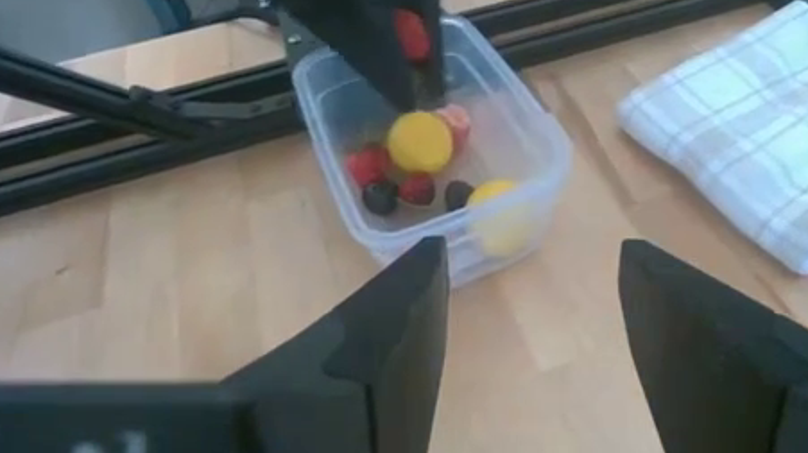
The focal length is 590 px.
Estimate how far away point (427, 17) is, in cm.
28.8
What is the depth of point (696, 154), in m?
0.369
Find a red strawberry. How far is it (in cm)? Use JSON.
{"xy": [369, 162], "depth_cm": 39.2}
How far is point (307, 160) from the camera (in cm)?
43.4
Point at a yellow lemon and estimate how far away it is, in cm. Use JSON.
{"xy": [418, 133], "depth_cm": 38.9}
